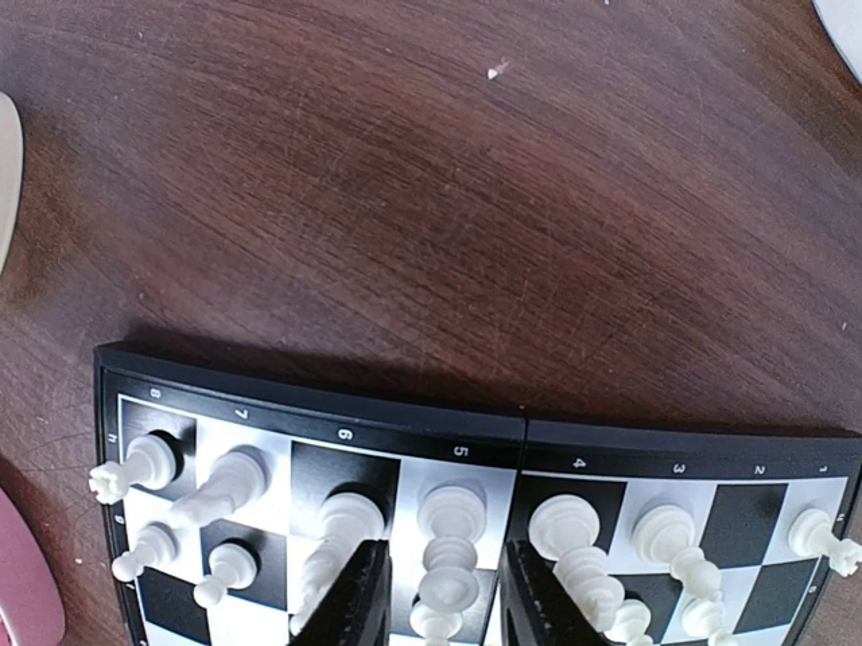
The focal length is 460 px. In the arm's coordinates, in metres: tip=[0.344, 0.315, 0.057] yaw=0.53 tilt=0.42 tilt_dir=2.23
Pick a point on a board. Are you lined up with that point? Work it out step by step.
Board: at (325, 443)
Spot straight below the gripper: (445, 563)
Gap right in the image: about -0.035 m
Gap up in the image: about 0.020 m
Image right, in the arm's axes = (cos(yaw), sin(yaw)) = (cos(0.53), sin(0.53)) = (0.863, 0.506)
Image up, in the arm's axes = (-sin(yaw), cos(yaw)) = (-0.506, 0.863)
Move = gap right * image right + gap up * image up = -0.035 * (0.863, 0.506) + 0.020 * (-0.506, 0.863) = (-0.040, 0.000) m
Goal = tip + move = (0.344, 0.315) + (-0.040, 0.000) = (0.304, 0.315) m
Distance to move = sqrt((-0.040)^2 + 0.000^2) = 0.040 m
Lined up (within 0.02 m)? 0.040 >= 0.02, so no
